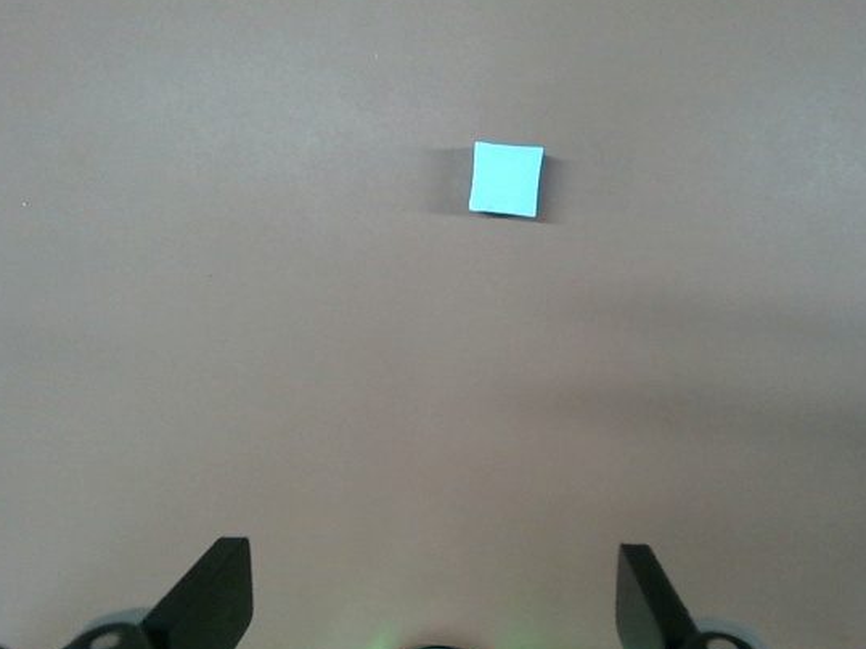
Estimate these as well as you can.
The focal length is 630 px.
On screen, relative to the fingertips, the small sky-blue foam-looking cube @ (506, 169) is higher.
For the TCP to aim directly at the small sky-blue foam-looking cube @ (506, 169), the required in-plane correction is 38 millimeters to the right and 181 millimeters up.
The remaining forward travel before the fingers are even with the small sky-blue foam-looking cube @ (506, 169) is 398 millimeters.
